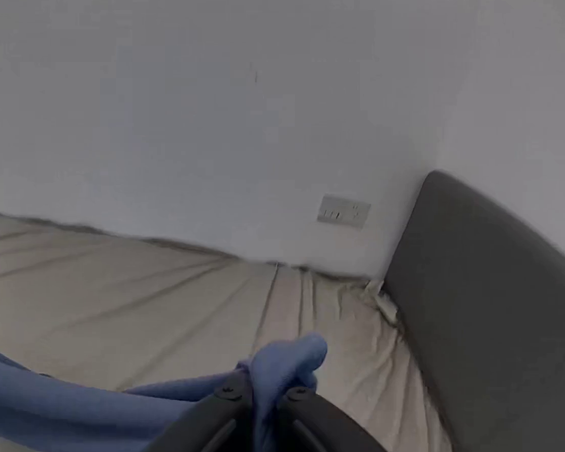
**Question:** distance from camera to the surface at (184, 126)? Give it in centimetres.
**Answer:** 85.0 centimetres

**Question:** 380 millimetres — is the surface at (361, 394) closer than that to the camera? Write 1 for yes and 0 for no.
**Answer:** 0

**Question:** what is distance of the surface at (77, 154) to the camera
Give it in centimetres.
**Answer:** 84.5 centimetres

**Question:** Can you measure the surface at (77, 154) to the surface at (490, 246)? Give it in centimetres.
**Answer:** 128.8 centimetres

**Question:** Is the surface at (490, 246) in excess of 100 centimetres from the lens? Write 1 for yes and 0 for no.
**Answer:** 0

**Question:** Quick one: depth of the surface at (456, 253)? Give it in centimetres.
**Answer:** 70.5 centimetres

